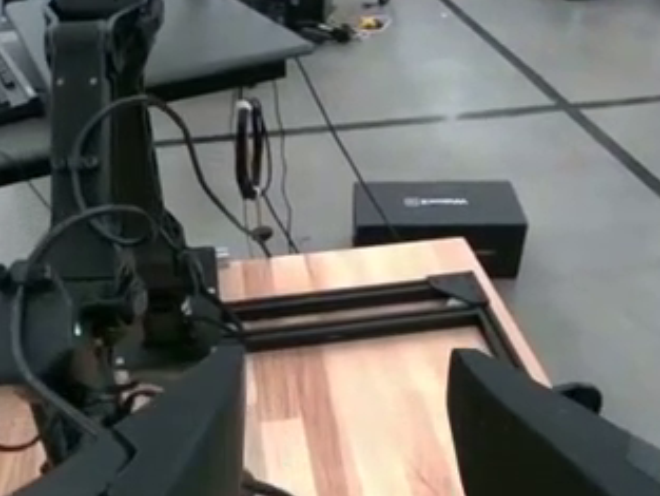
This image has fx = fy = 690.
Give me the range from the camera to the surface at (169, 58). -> It's 116.7 centimeters away.
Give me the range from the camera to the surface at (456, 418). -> It's 10.2 centimeters away.
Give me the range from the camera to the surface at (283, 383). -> It's 75.3 centimeters away.
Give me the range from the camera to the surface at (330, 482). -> It's 64.9 centimeters away.
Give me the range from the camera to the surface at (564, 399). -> It's 8.6 centimeters away.
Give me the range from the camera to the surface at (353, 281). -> It's 88.8 centimeters away.
